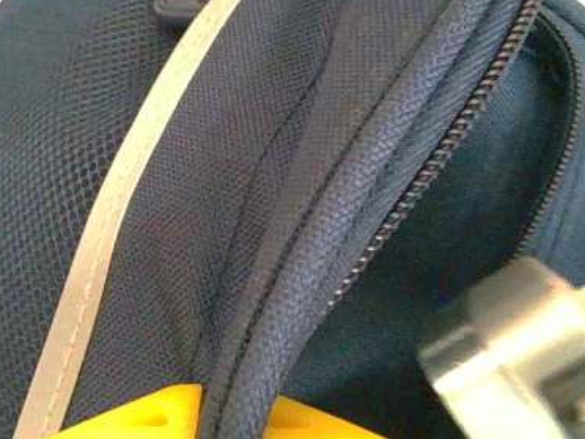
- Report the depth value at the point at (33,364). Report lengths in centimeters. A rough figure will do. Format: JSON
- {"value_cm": 13}
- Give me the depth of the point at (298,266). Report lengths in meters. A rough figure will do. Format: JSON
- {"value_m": 0.07}
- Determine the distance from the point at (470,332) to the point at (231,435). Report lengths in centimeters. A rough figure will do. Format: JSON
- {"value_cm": 4}
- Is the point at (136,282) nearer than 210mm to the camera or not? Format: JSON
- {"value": true}
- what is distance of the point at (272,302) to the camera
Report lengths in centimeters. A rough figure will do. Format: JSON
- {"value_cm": 7}
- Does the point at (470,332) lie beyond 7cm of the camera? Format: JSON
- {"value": true}
